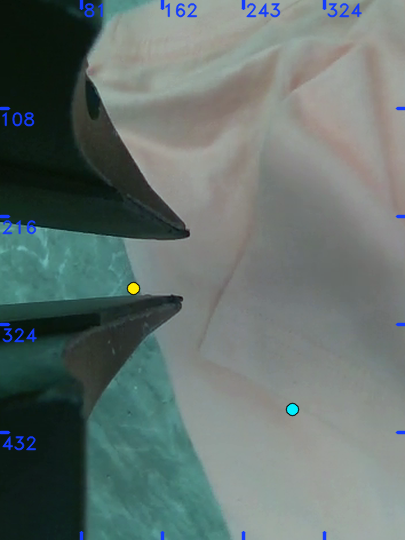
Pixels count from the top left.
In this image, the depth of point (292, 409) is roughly 19.5 centimeters.
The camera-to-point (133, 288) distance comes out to 22.7 centimeters.
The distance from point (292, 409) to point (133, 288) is 9.6 centimeters.
